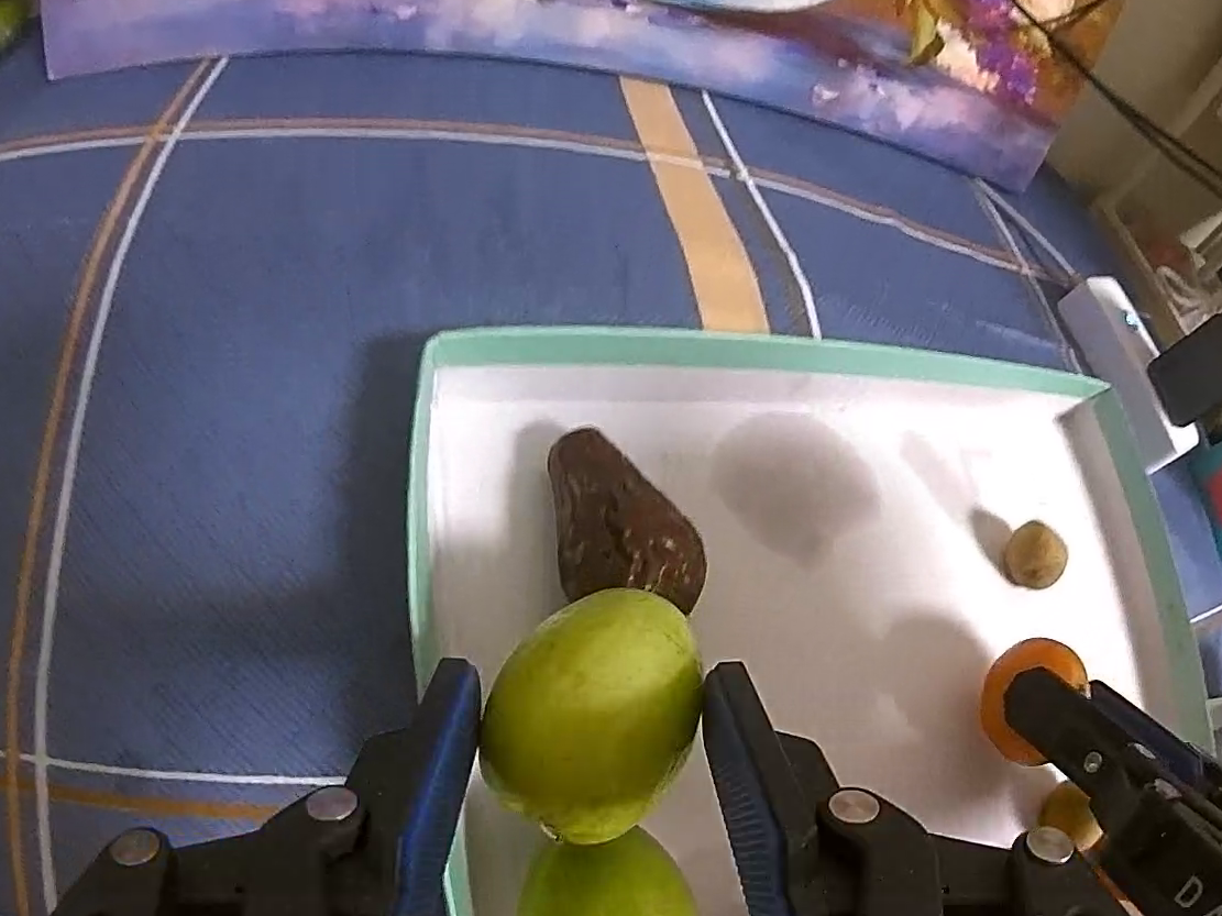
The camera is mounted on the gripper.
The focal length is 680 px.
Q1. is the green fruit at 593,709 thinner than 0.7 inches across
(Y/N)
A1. N

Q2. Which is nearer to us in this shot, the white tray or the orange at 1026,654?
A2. the orange

